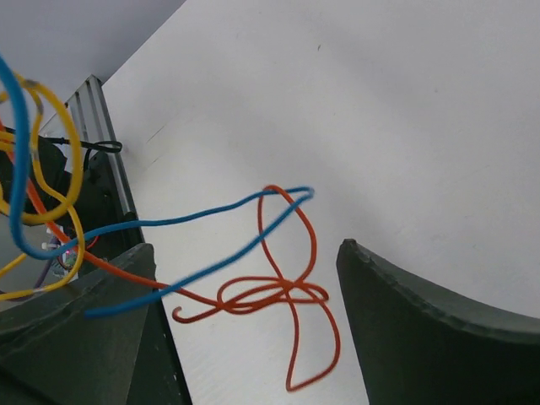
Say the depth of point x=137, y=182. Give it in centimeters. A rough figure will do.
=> Roughly 44 cm.
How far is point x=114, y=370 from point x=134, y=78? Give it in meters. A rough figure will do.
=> My estimate is 0.53 m.
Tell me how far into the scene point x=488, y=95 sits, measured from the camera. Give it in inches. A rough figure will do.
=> The depth is 11 in.
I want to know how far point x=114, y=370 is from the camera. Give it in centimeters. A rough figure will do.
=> I'd say 10 cm.
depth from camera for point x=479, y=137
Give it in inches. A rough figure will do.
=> Looks like 10 in.
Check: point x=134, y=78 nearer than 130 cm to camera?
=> Yes
